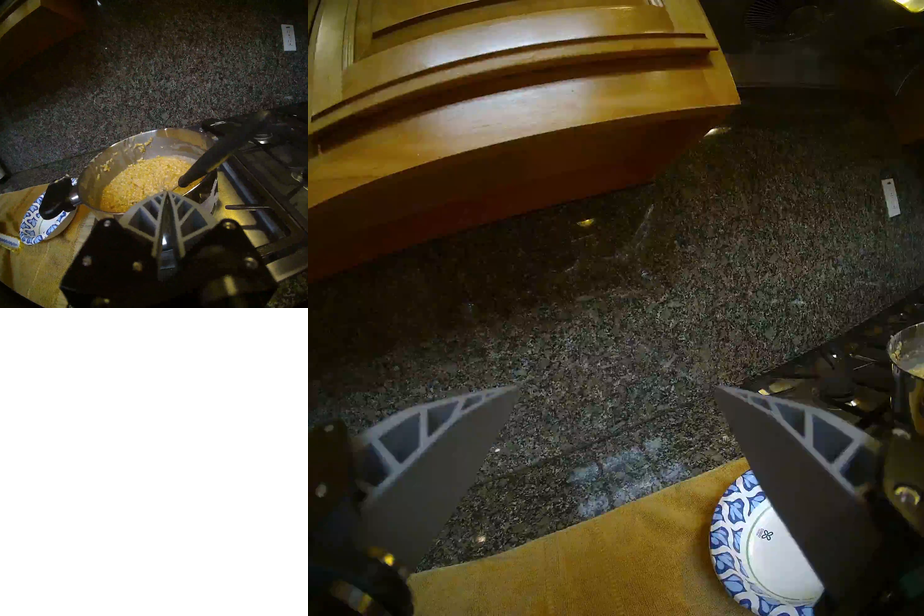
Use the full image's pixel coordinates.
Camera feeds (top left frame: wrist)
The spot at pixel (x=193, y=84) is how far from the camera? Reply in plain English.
The camera is separated from the spot at pixel (x=193, y=84) by 21.4 in.
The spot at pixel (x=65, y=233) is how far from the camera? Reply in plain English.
The camera is separated from the spot at pixel (x=65, y=233) by 11.7 in.
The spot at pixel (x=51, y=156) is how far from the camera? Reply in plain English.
The camera is separated from the spot at pixel (x=51, y=156) by 27.7 in.
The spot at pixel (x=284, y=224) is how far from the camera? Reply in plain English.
The camera is separated from the spot at pixel (x=284, y=224) by 6.7 in.
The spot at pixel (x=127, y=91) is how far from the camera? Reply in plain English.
The camera is separated from the spot at pixel (x=127, y=91) by 22.2 in.
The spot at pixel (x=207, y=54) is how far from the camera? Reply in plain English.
The camera is separated from the spot at pixel (x=207, y=54) by 19.3 in.
